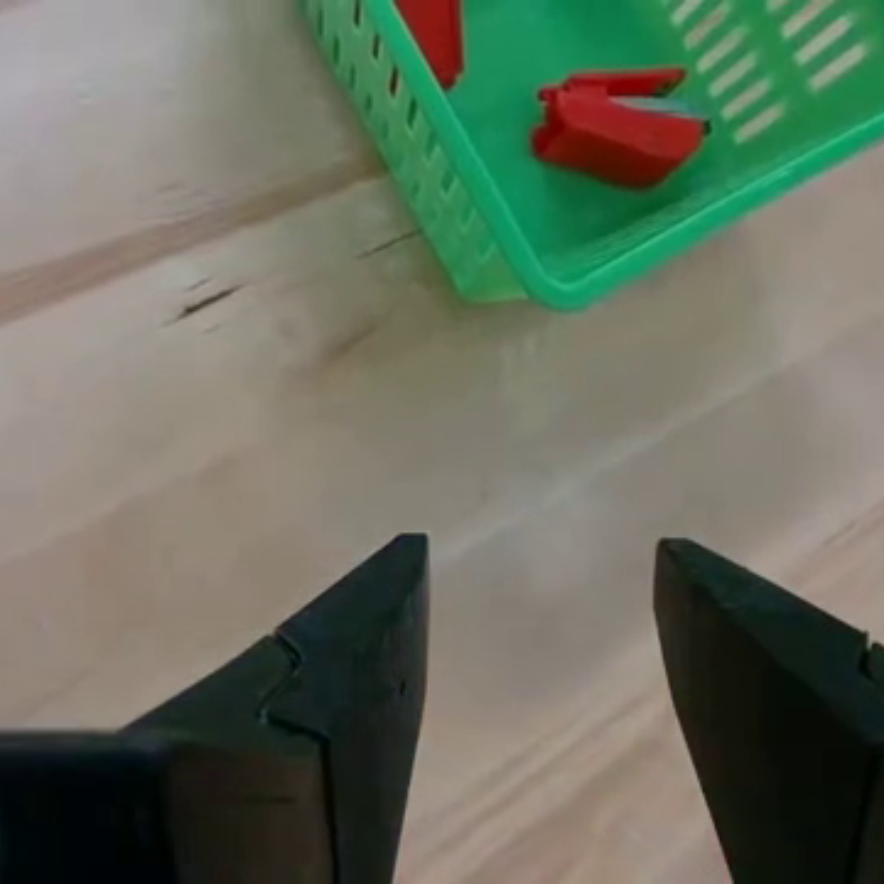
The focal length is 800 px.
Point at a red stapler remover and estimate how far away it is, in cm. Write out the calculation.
Pixel: (612, 128)
Edges: (536, 128), (705, 128)
Apparent size = 705 - 536 = 169 px
Actual size ~ 4.1 cm
Depth = focal length * actual size / apparent size = 800 * 4.1 / 169 = 19.4 cm
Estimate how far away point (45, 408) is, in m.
0.160
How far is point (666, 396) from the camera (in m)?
0.205
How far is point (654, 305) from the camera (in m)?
0.207
